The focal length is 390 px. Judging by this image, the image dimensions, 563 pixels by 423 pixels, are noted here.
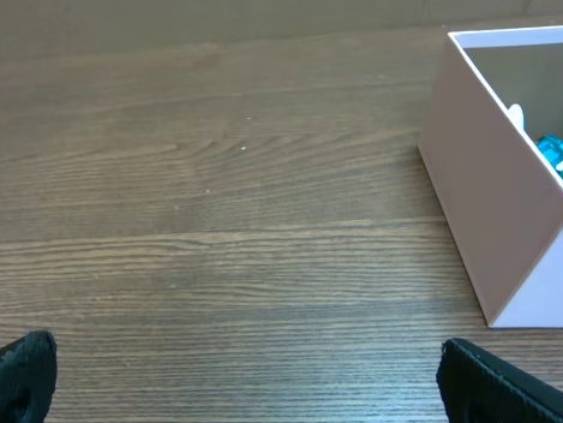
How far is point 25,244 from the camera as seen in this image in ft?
0.986

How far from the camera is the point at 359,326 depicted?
0.247 meters

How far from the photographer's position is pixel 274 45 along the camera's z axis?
55.2cm

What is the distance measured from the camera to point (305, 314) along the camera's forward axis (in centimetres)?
25.4

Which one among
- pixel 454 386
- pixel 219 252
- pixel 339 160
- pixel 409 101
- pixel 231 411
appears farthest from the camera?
pixel 409 101

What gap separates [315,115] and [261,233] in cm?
17.2

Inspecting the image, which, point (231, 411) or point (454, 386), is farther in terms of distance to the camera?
point (231, 411)

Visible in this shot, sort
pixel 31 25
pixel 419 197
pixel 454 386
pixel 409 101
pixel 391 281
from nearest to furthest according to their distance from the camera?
pixel 454 386 < pixel 391 281 < pixel 419 197 < pixel 409 101 < pixel 31 25

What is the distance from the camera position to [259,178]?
1.145ft

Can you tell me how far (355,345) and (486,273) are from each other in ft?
0.303

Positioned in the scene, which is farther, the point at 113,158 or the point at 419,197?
the point at 113,158

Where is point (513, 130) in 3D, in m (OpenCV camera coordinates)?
(0.124, -0.044, 0.218)

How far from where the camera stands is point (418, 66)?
1.595 ft

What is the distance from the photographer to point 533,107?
34.5 cm

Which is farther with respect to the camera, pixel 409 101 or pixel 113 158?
pixel 409 101

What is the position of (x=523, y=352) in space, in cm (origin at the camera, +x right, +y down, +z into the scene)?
(14.0, 8.2, 23.4)

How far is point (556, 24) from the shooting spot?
0.556 metres

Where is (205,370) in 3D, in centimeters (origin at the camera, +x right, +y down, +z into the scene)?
(-4.5, 9.5, 22.8)

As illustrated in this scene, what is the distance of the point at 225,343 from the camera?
24.0 centimetres

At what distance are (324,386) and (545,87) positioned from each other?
29.6cm

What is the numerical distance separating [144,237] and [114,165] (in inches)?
4.27

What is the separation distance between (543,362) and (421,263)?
8.6 cm

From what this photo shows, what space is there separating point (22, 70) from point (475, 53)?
0.576 metres
